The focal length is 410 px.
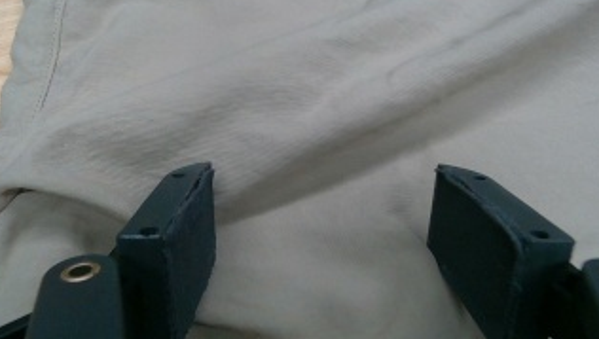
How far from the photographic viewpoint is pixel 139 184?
0.099 metres

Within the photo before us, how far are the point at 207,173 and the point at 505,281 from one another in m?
0.061

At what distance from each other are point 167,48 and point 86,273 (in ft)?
0.290

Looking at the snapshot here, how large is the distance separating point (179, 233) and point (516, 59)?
11.5 cm

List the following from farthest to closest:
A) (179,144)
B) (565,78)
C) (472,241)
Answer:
1. (565,78)
2. (179,144)
3. (472,241)

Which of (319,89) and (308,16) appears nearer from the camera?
(319,89)

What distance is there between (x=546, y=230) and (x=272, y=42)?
92 millimetres

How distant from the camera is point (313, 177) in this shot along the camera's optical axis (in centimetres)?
10.5

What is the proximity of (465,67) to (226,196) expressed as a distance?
0.258ft

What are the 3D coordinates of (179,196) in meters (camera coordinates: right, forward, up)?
(-0.023, 0.079, -0.005)

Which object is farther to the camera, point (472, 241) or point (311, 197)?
point (311, 197)

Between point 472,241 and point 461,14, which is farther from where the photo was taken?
point 461,14

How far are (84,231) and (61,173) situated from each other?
15 millimetres

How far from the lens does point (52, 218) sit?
93 mm

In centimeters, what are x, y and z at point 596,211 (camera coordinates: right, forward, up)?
(7.3, 10.4, -1.0)

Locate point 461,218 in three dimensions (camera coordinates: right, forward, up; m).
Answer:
(0.033, 0.085, -0.010)

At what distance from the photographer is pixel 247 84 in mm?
114

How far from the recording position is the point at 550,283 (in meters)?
0.069

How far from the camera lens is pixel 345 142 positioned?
108 millimetres

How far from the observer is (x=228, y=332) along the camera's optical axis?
0.288 ft

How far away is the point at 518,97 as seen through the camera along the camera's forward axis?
12.7 cm

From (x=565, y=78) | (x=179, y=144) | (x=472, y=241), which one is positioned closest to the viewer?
(x=472, y=241)

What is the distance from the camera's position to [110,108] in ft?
0.343
